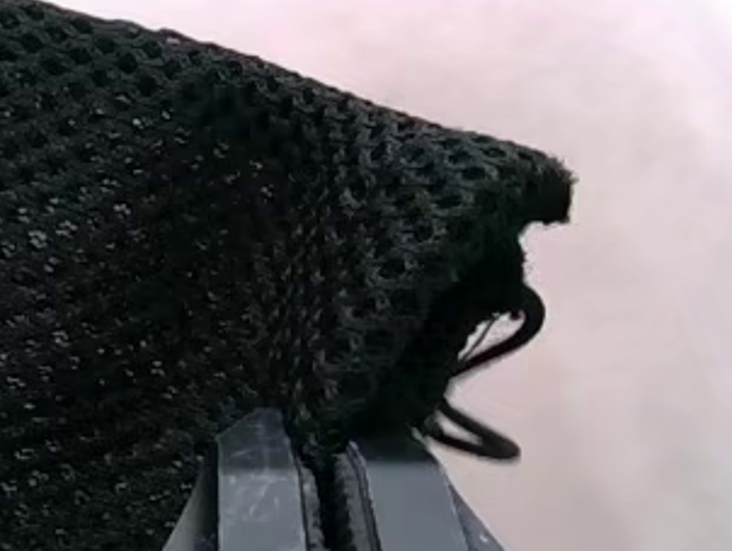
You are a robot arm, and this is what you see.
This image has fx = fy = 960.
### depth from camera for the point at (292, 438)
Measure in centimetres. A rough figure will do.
8 centimetres

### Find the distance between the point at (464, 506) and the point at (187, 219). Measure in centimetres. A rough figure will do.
5 centimetres

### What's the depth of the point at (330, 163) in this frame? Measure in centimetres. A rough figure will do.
11 centimetres

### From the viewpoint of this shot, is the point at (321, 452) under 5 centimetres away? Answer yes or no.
No

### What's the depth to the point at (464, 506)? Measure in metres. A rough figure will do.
0.07 metres

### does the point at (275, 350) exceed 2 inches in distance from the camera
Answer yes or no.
Yes

